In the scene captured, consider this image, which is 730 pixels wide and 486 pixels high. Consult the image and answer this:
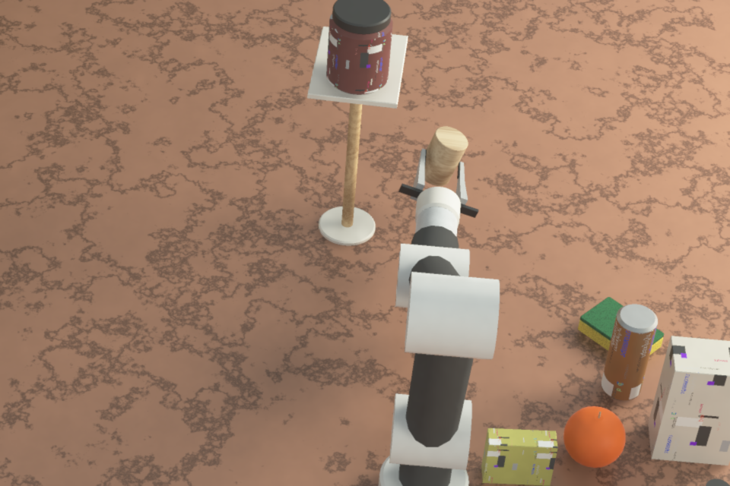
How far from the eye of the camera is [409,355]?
7.296ft

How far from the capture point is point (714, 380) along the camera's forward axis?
79.20 inches

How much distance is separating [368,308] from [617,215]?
0.438 meters

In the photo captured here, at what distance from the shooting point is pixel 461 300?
5.494ft

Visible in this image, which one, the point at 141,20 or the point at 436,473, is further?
the point at 141,20

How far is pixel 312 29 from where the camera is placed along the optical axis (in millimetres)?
2791

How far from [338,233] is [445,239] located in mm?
244

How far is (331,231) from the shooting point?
239.3cm

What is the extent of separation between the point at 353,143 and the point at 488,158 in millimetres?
331

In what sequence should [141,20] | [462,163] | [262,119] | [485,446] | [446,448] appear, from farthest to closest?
[141,20], [262,119], [462,163], [485,446], [446,448]

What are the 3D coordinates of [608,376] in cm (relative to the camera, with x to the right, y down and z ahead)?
(32.0, 17.5, 216.8)

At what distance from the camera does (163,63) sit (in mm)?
2690

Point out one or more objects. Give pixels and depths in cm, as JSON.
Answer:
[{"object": "jar", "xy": [359, 45], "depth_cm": 210.9}]

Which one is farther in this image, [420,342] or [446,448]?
[446,448]

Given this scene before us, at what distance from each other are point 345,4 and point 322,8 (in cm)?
72.3

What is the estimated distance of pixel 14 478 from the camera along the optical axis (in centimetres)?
202.3

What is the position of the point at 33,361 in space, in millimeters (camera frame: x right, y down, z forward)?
(-436, 156, 2171)

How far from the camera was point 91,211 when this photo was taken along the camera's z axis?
2.404 metres
